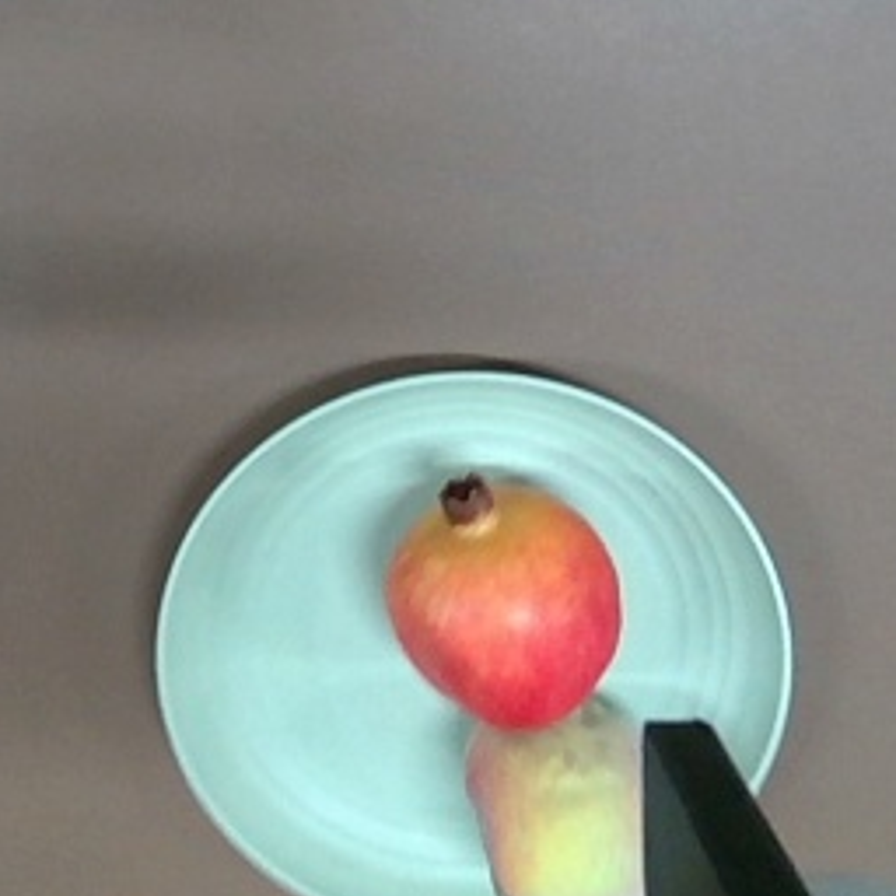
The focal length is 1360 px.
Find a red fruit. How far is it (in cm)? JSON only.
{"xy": [502, 579], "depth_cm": 42.4}
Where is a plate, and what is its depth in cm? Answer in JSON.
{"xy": [313, 740], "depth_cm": 51.1}
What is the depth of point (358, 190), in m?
0.469
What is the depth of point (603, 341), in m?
0.476
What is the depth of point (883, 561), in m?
0.487
